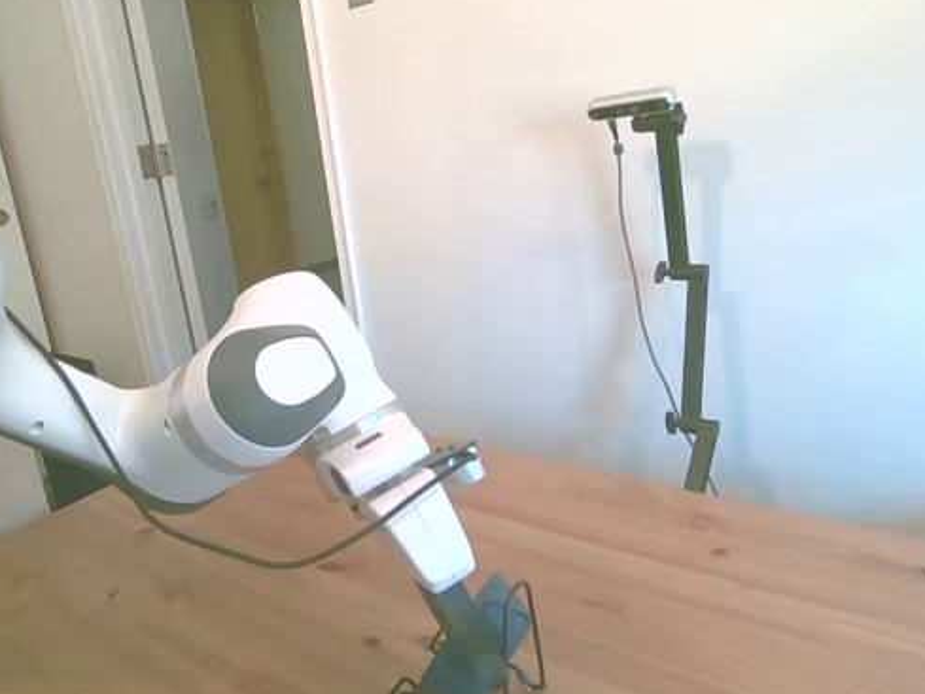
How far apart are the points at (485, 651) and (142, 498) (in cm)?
27.4
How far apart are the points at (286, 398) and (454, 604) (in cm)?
19.5
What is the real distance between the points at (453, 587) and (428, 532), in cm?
6.7
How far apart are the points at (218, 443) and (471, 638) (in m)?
0.231
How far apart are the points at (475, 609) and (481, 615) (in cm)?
0.6
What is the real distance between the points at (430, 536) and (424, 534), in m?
0.004
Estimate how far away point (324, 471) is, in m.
0.556
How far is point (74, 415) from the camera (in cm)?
51.3
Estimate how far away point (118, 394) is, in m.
0.550
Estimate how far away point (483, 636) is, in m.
0.536
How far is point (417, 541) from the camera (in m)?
0.487
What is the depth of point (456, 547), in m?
0.489
